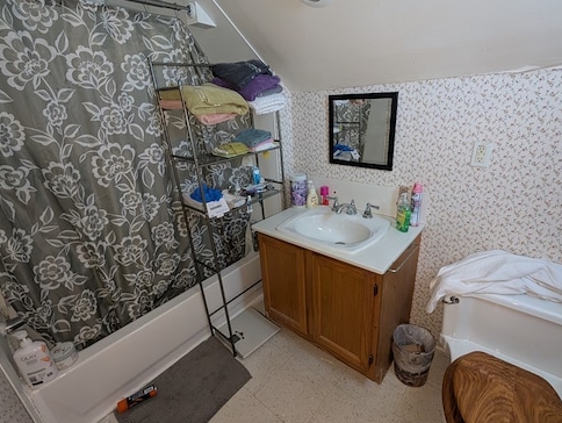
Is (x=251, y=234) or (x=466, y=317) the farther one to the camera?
(x=251, y=234)

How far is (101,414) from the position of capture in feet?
5.01

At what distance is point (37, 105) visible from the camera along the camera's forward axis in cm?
113

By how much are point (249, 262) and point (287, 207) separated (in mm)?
485

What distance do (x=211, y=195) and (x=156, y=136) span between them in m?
0.41

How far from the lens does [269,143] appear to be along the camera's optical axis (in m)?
1.64

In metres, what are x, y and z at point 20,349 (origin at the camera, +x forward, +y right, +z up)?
(1.23, -1.08, -0.57)

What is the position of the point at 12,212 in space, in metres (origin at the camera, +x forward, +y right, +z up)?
(1.16, -1.06, 0.00)

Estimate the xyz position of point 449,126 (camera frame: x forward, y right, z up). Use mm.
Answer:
(1293, 822, 415)

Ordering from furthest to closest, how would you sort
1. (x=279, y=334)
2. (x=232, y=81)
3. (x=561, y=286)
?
1. (x=279, y=334)
2. (x=232, y=81)
3. (x=561, y=286)

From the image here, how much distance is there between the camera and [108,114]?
1.29 m

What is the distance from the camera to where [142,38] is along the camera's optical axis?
1.31 meters

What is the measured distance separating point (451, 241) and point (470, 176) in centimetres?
36

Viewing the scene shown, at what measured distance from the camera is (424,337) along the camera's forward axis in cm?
159

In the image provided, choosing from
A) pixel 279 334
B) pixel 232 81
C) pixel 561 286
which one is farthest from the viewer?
pixel 279 334

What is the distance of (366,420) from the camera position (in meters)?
1.40

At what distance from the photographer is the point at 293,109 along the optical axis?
1865 millimetres

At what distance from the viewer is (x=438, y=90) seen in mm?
1278

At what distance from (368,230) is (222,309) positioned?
1.17m

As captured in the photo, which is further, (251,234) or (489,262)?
(251,234)

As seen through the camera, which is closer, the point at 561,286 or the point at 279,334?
the point at 561,286

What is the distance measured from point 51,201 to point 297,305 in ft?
4.29

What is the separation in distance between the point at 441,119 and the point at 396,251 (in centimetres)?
68
